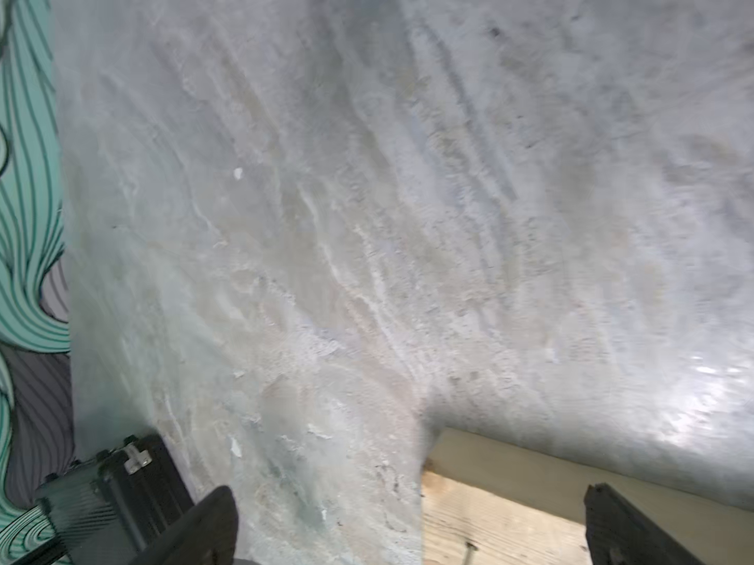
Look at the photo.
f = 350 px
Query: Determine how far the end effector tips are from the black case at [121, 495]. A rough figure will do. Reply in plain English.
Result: The black case at [121, 495] lies roughly 17 inches from the fingertips.
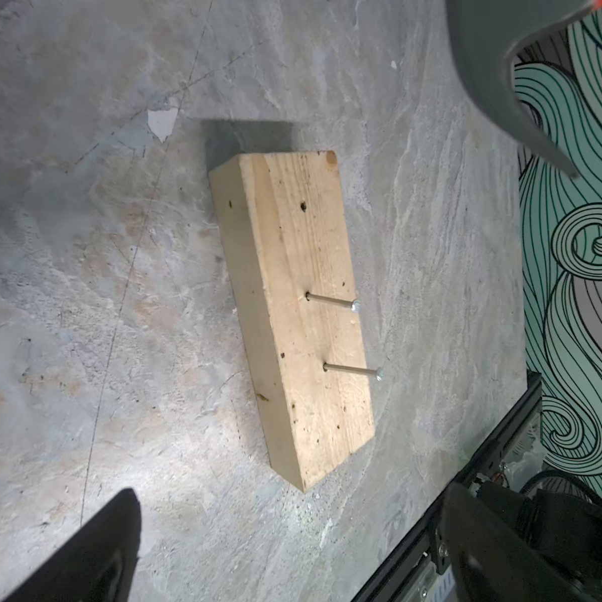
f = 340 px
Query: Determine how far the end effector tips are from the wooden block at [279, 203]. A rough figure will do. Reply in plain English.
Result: The wooden block at [279, 203] lies roughly 6 inches from the fingertips.
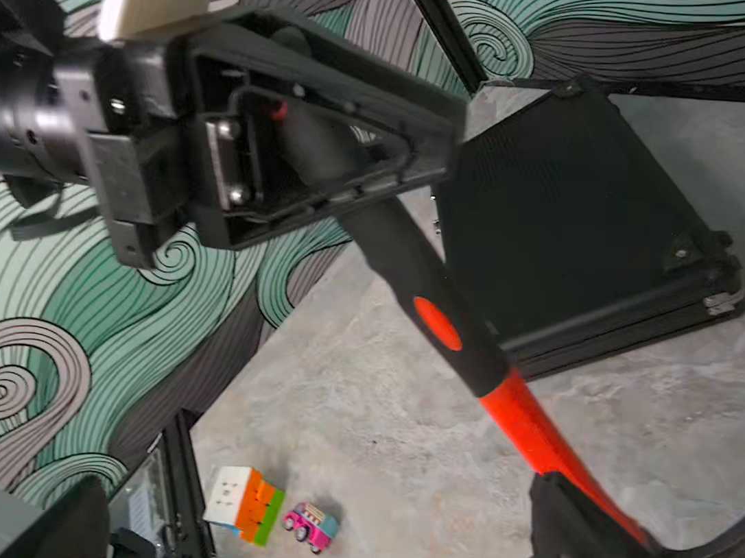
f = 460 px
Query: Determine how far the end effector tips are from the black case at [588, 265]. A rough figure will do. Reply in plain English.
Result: The black case at [588, 265] lies roughly 15 inches from the fingertips.
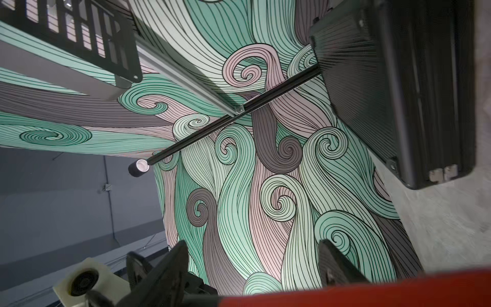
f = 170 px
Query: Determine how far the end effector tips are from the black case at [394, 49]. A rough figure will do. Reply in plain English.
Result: The black case at [394, 49] lies roughly 7 inches from the fingertips.
